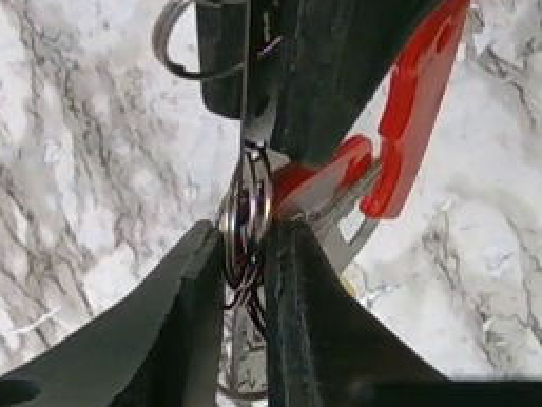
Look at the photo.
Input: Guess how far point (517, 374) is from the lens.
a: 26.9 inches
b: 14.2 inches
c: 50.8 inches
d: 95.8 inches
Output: b
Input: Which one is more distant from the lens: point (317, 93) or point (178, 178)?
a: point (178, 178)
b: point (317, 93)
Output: a
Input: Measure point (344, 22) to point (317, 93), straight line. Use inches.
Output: 0.5 inches
